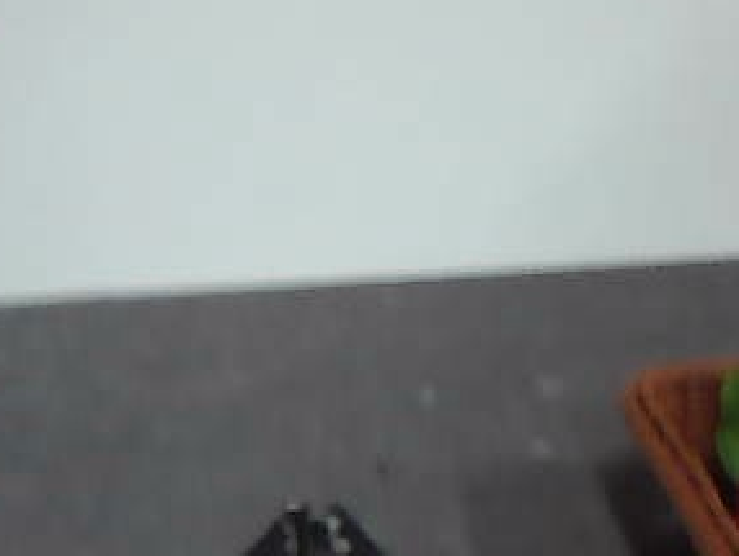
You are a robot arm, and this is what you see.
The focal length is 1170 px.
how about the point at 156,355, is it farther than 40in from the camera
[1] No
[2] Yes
1
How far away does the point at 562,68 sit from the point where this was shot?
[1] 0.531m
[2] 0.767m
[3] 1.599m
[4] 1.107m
2
